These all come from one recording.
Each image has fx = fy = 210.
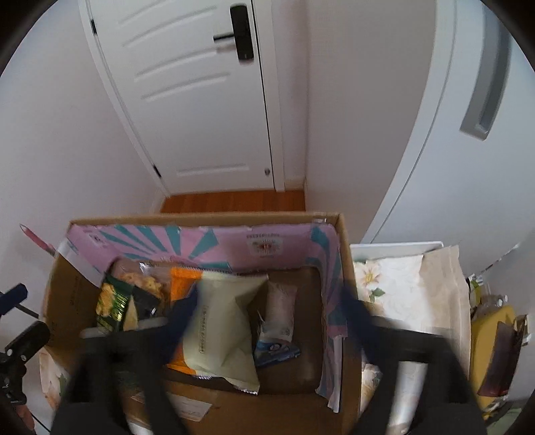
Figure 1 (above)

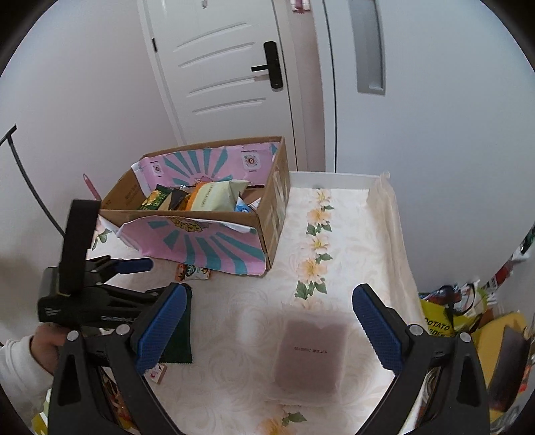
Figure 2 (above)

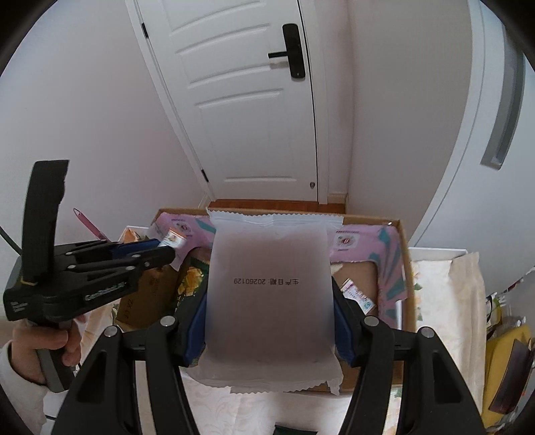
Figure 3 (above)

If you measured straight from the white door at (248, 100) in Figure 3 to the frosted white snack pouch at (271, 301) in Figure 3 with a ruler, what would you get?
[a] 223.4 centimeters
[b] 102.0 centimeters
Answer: b
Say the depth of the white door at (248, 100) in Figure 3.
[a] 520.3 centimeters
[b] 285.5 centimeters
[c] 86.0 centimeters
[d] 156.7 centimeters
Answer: c
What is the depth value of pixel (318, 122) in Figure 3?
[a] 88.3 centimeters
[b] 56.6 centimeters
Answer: a
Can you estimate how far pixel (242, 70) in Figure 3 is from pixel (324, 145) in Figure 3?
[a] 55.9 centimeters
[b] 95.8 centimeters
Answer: a
